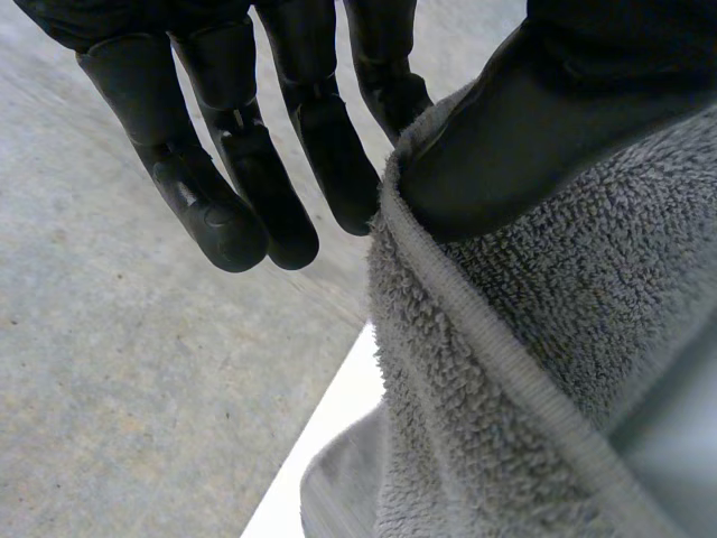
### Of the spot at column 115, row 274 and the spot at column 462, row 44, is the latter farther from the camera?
yes

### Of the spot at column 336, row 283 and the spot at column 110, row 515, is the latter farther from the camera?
no

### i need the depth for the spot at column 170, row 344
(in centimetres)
Its depth is about 57.2 cm.

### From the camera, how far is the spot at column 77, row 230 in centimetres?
Roughly 55.5 cm from the viewpoint.

